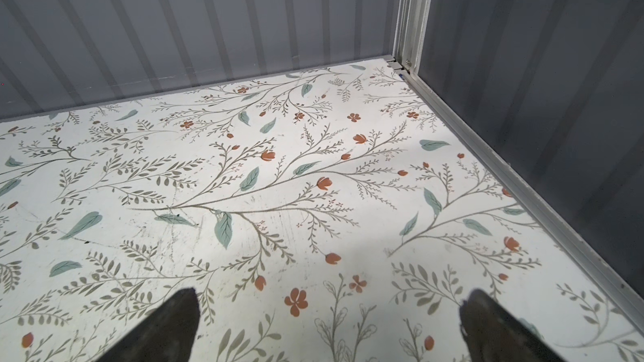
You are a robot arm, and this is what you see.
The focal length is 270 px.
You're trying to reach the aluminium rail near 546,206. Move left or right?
Confirmed: right.

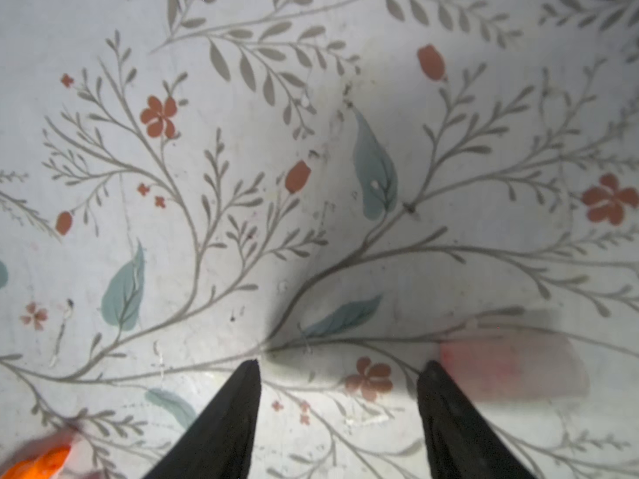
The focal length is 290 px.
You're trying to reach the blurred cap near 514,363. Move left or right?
Confirmed: right.

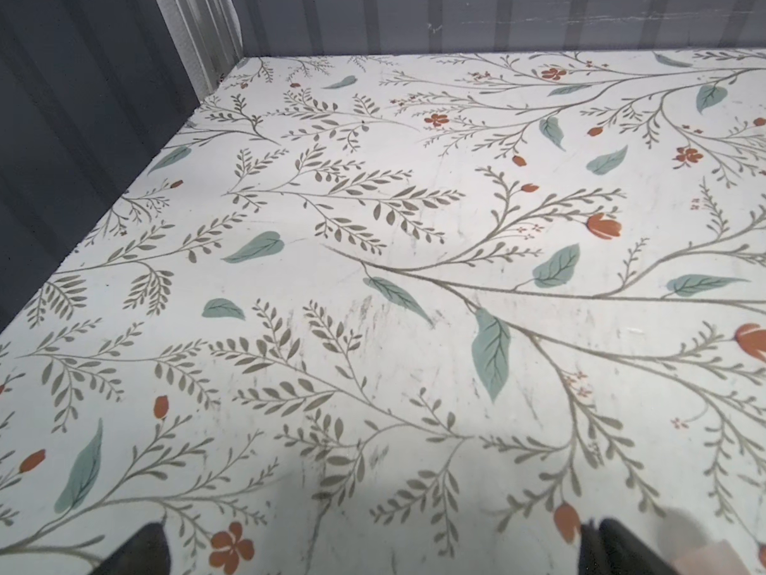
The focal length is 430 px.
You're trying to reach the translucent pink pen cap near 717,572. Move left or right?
Confirmed: right.

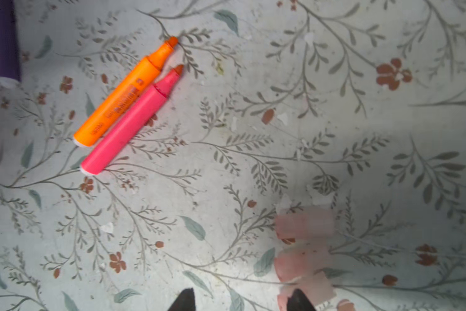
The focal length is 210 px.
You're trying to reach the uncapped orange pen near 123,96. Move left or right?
Confirmed: left.

